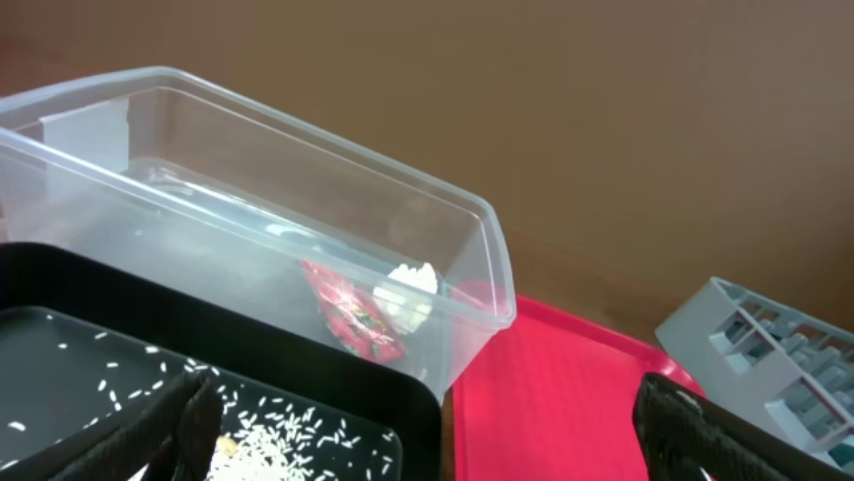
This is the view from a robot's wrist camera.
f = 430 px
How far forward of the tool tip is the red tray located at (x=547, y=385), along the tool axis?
About 22.3 cm along the axis.
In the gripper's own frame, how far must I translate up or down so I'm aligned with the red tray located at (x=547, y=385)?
It's 21.6 cm down.
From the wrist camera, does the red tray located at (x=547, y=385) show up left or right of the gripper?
I'd say right.
